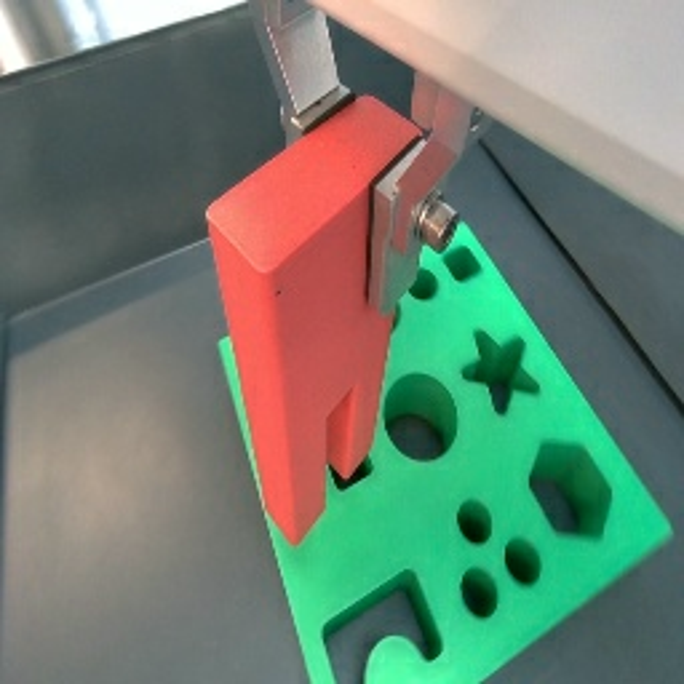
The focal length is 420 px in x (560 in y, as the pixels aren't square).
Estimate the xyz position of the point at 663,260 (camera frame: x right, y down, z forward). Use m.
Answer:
(0.278, -0.052, 0.349)

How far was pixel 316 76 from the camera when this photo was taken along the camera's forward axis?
0.12 m

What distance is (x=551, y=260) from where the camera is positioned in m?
0.42

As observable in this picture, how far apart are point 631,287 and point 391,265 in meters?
0.35

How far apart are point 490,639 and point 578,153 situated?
0.753 feet

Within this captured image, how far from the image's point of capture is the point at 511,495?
26.9 centimetres

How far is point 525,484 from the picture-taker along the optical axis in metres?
0.27

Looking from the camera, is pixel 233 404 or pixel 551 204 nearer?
pixel 233 404

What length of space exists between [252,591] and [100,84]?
33.1 centimetres

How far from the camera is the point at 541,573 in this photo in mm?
249

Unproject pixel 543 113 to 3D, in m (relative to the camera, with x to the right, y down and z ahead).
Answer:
(0.035, -0.029, 0.069)

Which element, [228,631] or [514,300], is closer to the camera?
[228,631]

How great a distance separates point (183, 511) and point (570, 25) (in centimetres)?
32.9

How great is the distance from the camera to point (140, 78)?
1.168 ft

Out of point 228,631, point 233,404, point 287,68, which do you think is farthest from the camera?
point 233,404

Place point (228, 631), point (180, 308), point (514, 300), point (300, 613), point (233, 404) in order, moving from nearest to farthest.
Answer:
1. point (300, 613)
2. point (228, 631)
3. point (514, 300)
4. point (233, 404)
5. point (180, 308)

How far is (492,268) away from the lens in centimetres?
35.1

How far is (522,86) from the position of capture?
7.0 centimetres

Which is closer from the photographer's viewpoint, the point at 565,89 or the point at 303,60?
the point at 565,89

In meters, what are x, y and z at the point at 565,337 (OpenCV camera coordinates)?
(0.211, -0.003, 0.378)

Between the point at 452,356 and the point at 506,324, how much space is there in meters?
0.05

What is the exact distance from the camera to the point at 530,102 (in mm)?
70
